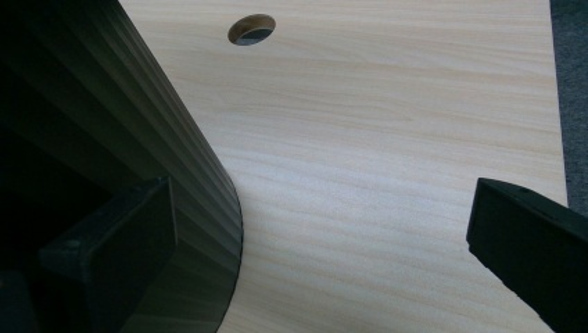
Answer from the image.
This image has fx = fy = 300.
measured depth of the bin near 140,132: 9.0 centimetres.
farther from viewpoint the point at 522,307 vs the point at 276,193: The point at 276,193.
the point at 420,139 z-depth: 19.9 centimetres.
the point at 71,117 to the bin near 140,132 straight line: 2.2 centimetres.
